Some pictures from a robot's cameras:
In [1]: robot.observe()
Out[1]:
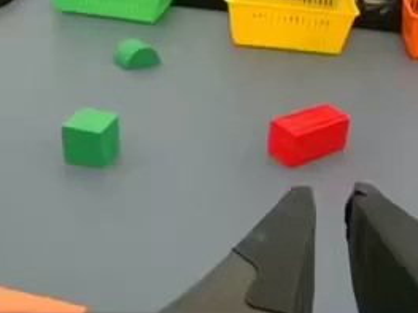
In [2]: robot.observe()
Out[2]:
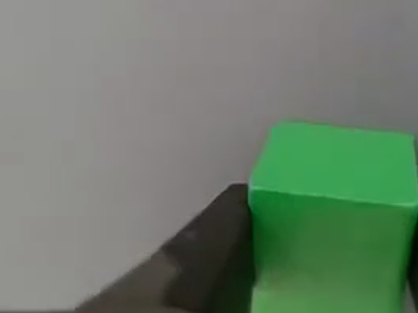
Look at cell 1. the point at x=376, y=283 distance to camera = 81 mm
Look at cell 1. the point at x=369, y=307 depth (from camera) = 87 mm
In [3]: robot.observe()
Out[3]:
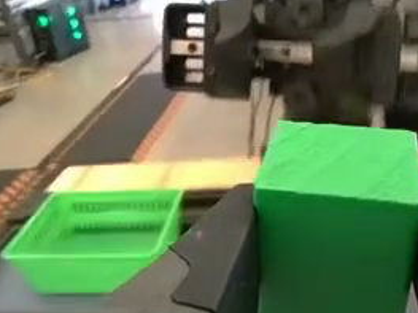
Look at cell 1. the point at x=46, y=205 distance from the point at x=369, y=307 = 285 mm
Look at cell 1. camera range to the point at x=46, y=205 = 342 mm
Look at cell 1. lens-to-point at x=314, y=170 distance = 385 mm
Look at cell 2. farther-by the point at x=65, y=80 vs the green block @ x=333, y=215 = 31 mm
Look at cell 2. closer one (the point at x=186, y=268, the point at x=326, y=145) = the point at x=186, y=268
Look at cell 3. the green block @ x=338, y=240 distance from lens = 88 mm
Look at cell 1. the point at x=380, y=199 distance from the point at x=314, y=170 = 295 mm
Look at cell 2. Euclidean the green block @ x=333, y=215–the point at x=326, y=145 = 17 mm
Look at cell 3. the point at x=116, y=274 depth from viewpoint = 506 mm
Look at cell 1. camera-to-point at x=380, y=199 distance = 94 mm
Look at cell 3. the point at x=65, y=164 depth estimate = 2886 mm
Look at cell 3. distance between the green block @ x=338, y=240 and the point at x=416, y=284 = 18 mm
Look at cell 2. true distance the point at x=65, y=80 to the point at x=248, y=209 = 54 mm
